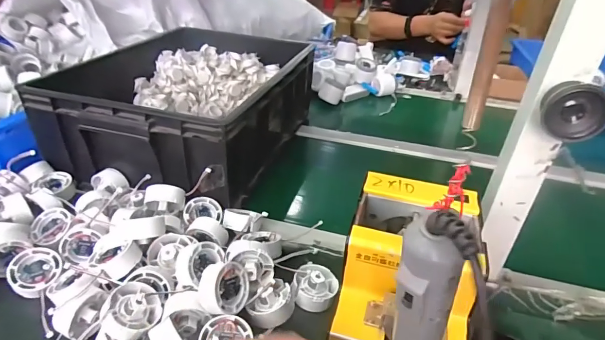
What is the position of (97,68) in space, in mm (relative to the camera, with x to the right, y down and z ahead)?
(-388, -191, 734)

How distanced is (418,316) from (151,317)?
1.016ft

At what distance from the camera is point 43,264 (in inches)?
18.58

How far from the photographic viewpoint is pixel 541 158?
0.41 m

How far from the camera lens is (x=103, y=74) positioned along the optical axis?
0.75 m

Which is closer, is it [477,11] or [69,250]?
[69,250]

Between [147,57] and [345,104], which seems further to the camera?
[345,104]

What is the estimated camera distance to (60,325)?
1.315 ft

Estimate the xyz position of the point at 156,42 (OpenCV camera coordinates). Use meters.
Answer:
(-0.319, -0.280, 0.849)

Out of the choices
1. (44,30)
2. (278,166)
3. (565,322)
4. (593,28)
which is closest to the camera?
(593,28)

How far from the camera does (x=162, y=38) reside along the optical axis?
865 millimetres

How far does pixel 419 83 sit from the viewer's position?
3.821ft

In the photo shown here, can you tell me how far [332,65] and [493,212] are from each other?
72.6 centimetres

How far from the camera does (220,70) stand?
0.85 meters

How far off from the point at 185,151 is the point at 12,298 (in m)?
0.27

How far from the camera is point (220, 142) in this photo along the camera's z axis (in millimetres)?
510

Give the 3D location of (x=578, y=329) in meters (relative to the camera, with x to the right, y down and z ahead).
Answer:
(0.325, 0.188, 0.459)

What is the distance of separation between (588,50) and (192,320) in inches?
18.28

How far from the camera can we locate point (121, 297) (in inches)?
15.81

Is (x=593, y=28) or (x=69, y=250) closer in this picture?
(x=593, y=28)

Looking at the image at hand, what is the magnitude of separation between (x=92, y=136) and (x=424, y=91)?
862 mm

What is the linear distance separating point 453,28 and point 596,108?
1.06m

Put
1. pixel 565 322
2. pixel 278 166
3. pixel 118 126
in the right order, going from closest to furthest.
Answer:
pixel 565 322 → pixel 118 126 → pixel 278 166
